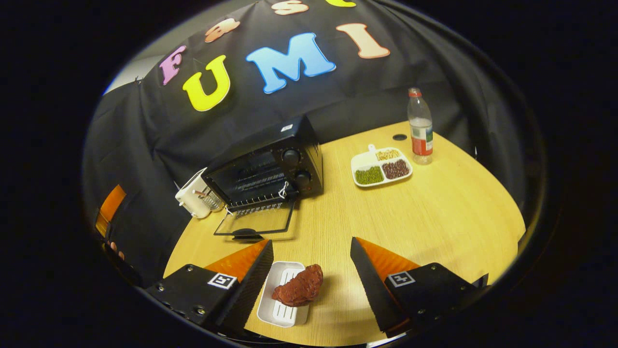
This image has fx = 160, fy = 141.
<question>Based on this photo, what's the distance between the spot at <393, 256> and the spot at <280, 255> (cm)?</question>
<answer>From the spot at <393, 256> to the spot at <280, 255> it is 26.3 cm.</answer>
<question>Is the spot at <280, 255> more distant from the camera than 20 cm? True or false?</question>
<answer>True.</answer>
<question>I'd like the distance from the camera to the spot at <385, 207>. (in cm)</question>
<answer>The spot at <385, 207> is at a depth of 28.9 cm.</answer>
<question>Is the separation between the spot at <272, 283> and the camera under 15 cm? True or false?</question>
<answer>False.</answer>
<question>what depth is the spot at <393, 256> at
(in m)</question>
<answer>The estimated depth of the spot at <393, 256> from the camera is 0.095 m.</answer>
